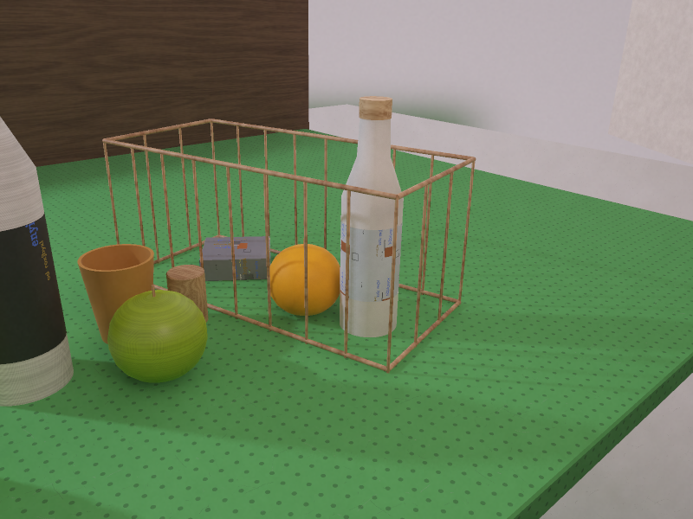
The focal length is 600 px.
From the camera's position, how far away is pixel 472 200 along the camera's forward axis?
3.448 feet

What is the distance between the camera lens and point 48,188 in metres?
1.07

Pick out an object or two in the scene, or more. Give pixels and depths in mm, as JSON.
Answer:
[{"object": "box", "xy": [244, 258], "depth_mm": 718}, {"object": "bottle", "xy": [371, 227], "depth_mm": 561}, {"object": "cup", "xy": [115, 282], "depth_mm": 548}]

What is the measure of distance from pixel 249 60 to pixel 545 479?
1.28 m

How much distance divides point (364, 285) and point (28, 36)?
0.94 metres

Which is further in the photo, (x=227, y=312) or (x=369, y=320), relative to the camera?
(x=227, y=312)

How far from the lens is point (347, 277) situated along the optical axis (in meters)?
0.54

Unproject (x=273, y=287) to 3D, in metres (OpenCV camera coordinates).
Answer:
(-0.075, 0.029, 0.620)

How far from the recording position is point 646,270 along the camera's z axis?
0.78 meters

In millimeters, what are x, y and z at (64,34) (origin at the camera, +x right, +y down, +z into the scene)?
(-550, -440, 1173)

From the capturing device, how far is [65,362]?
20.43 inches

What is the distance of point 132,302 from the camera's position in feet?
1.66

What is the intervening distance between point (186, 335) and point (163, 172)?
207mm

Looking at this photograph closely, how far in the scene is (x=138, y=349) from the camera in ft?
1.60

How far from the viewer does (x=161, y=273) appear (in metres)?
0.74

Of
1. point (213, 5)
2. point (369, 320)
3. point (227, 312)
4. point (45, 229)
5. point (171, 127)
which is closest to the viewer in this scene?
point (45, 229)

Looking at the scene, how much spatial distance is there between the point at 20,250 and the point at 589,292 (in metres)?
0.59

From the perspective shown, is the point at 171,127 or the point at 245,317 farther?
the point at 171,127
